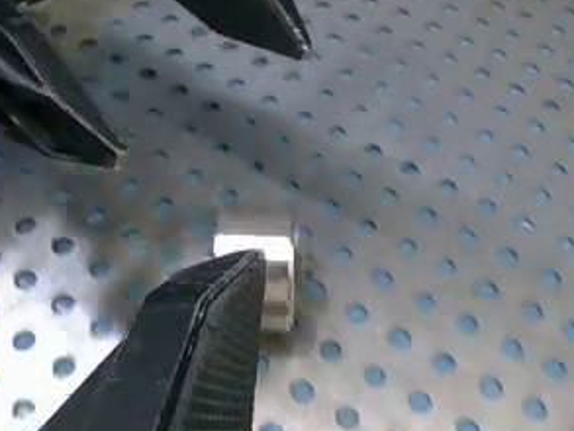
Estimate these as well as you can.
farthest of pixel (x=292, y=30) and pixel (x=124, y=191) ... pixel (x=124, y=191)
farther object (pixel (x=128, y=265) | pixel (x=183, y=79)) ... pixel (x=183, y=79)
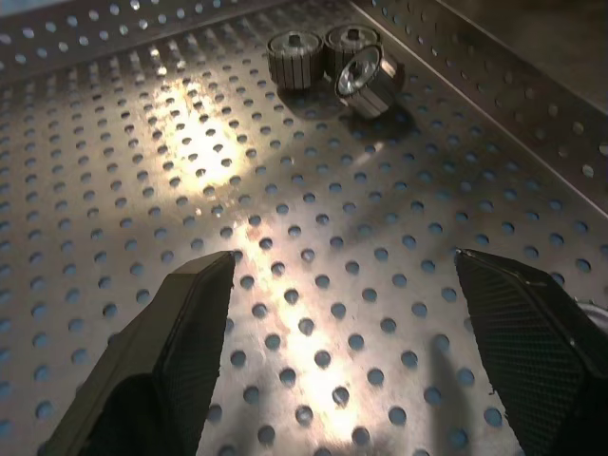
farthest of pixel (x=218, y=156) and pixel (x=579, y=242) ... pixel (x=218, y=156)
farther object (pixel (x=473, y=106) | pixel (x=515, y=220)) ... pixel (x=473, y=106)
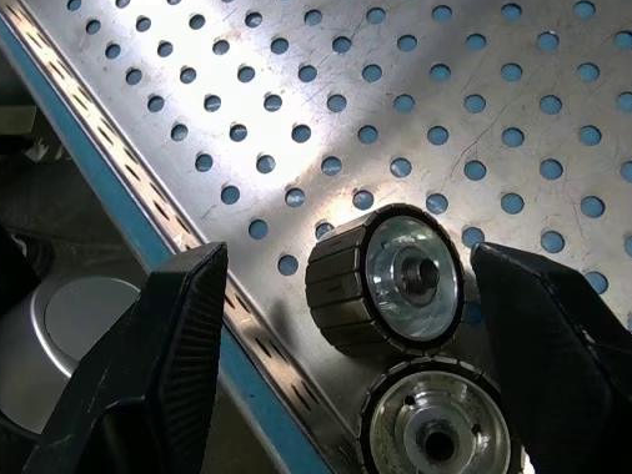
farthest of pixel (x=159, y=278) and pixel (x=565, y=127) ... pixel (x=565, y=127)
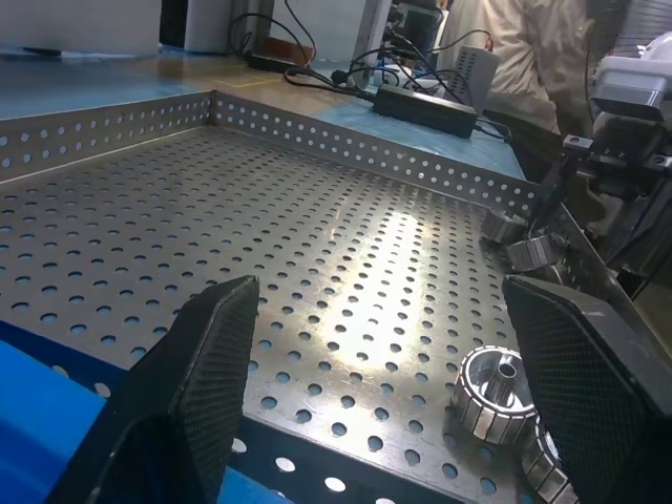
farthest of pixel (x=659, y=174) and pixel (x=12, y=356) ... pixel (x=659, y=174)
